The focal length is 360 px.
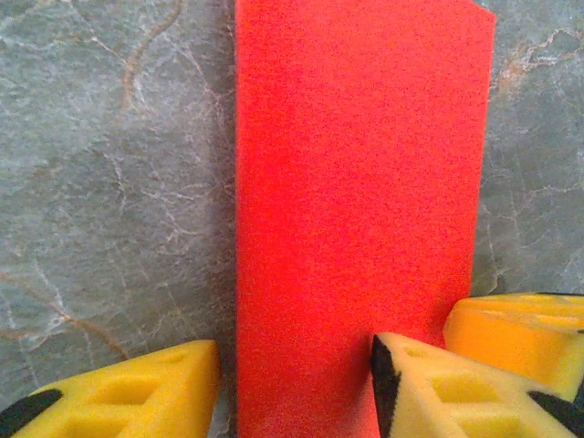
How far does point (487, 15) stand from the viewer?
0.114 metres

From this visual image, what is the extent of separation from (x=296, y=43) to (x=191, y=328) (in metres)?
0.076

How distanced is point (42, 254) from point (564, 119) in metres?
0.179

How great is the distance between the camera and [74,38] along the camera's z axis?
0.075 meters

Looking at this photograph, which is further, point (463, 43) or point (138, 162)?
point (463, 43)

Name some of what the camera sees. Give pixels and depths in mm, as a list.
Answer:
- narrow red strip (356, 182): 100 mm

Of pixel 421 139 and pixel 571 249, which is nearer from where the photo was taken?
pixel 421 139

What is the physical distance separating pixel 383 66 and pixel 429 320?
0.268 feet

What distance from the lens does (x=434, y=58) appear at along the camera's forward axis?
108 millimetres

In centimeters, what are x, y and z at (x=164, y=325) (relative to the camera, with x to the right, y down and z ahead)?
(-3.0, 2.6, 8.8)

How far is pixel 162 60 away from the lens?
8.2 cm

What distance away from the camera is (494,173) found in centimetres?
12.7

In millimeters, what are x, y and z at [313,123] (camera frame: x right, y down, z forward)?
(7, -25, 92)

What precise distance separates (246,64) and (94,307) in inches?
2.62

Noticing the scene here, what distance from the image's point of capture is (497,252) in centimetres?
13.3

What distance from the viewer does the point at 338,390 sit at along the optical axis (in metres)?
0.105

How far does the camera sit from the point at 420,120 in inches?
4.25
